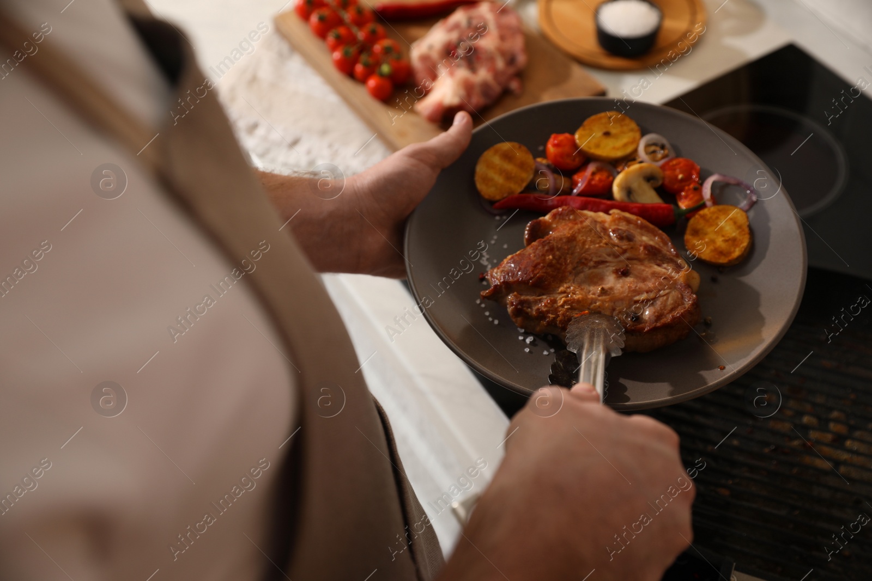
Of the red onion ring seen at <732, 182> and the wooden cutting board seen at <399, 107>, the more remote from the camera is the wooden cutting board.
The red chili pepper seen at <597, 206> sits 51.0 centimetres from the camera.
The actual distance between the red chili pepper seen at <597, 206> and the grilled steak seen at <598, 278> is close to 8.0 centimetres.
